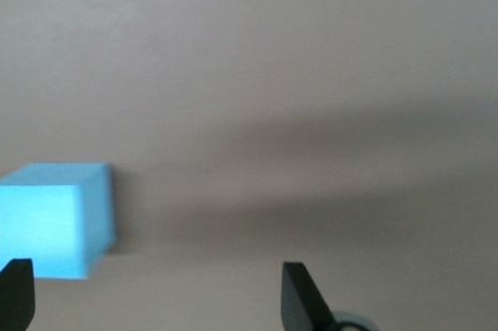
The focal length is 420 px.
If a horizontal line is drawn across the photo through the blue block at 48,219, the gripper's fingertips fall below it.
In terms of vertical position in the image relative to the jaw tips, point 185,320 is further down.
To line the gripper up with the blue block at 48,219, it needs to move 2.7 inches to the left.
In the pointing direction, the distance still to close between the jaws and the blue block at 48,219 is 2.9 inches.
